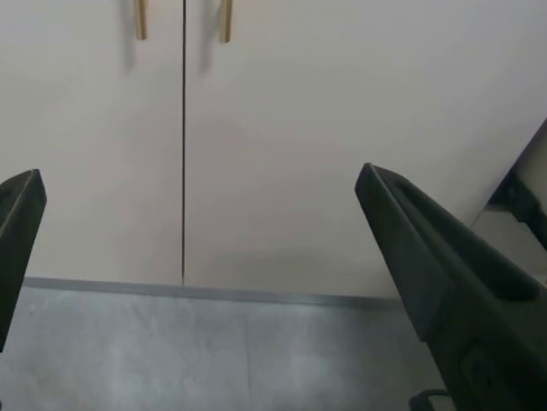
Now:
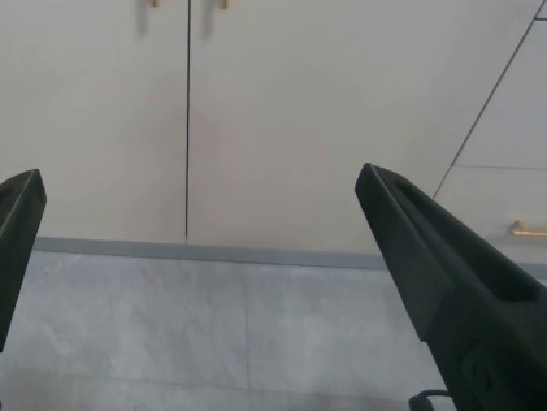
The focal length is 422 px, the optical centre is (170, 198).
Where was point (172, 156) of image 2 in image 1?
[166, 199]
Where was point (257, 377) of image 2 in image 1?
out of view
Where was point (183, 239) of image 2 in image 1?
[179, 281]
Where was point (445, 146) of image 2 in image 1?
[476, 190]
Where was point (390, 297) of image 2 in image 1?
[406, 341]
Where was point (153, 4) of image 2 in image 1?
[142, 37]
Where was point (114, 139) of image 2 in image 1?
[101, 181]
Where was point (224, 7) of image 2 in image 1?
[225, 39]
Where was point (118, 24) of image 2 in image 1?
[101, 57]
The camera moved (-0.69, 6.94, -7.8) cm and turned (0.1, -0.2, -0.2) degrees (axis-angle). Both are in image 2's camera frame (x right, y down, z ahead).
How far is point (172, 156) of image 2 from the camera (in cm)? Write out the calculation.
Match in image 1: (166, 199)
Lens distortion: small
With the camera's turn undone = (166, 199) rotated by (-0.1, 0.2, 0.2) degrees = (167, 200)
Parallax in y = 200 − 156 = 44 px
Pixels from centre = 200 − 198 = 2 px
Depth = (focal length × move down − pixels from centre × move ahead) / parallax = (422 × 6.94 − 2 × (-7.8)) / 44 = (2928.68 − (-15.6)) / 44 = 2944.28 / 44 = 66.9 cm
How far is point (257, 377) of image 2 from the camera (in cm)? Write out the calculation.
Match in image 1: out of view, so can't triangulate
Estimated depth ≈ 76.5 cm
